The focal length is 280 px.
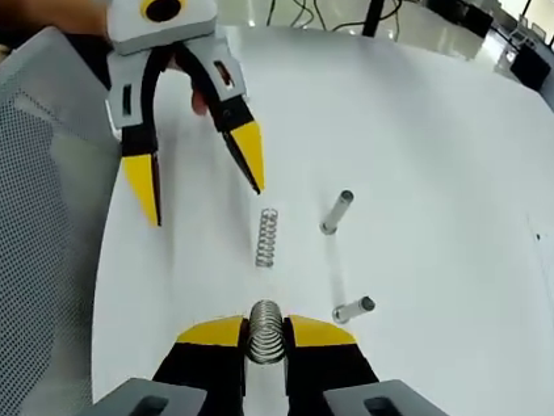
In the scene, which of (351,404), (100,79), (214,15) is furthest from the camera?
(100,79)

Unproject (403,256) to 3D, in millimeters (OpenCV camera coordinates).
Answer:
(128, 49, 259)

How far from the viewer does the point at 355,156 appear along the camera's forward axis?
0.316 meters

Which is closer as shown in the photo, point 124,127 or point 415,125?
point 124,127

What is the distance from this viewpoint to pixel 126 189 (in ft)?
0.860

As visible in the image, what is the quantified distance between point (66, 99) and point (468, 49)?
444.6 cm

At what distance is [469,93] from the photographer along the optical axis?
0.456m

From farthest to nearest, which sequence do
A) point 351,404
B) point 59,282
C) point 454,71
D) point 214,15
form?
point 454,71 > point 59,282 > point 214,15 > point 351,404

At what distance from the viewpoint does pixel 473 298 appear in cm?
24.0

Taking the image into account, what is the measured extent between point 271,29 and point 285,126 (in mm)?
288

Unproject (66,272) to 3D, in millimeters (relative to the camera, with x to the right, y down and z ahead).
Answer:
(-202, 65, 208)

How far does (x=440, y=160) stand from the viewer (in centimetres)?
33.4

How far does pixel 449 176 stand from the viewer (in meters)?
0.323

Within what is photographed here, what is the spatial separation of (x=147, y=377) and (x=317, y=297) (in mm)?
160

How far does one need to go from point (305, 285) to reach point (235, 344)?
0.156 meters

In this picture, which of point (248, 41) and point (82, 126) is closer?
point (82, 126)

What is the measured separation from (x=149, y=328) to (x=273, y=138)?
0.240 metres

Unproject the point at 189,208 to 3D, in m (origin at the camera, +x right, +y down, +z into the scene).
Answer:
(-0.084, 0.000, 0.261)

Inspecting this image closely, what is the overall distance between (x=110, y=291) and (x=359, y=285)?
22.4cm

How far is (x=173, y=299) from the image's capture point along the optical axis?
216 mm

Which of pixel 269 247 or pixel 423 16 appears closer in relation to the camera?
pixel 269 247

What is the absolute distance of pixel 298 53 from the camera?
1.399 feet

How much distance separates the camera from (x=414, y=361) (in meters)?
0.206
